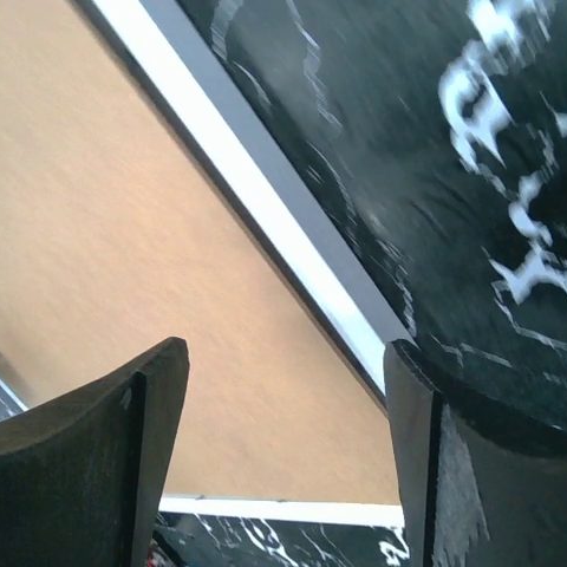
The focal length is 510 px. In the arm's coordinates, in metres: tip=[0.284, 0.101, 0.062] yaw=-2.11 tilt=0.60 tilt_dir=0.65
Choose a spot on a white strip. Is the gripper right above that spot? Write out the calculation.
White strip: pixel (365, 341)
Spot straight below the gripper: (361, 263)
Error right in the picture ~ 0.006 m
Error up in the picture ~ -0.031 m
Picture right, in the arm's axes = (cos(yaw), sin(yaw)) = (cos(-2.11), sin(-2.11)) = (-0.513, -0.858)
Picture up, in the arm's axes = (-sin(yaw), cos(yaw)) = (0.858, -0.513)
Move = error right * picture right + error up * picture up = 0.006 * (-0.513, -0.858) + (-0.031) * (0.858, -0.513) = (-0.030, 0.011) m
Target = tip + move = (0.284, 0.101) + (-0.030, 0.011) = (0.254, 0.112) m
Distance to move = sqrt((-0.030)**2 + 0.011**2) = 0.032 m
Lined up (within 0.02 m)? 0.032 >= 0.02, so no
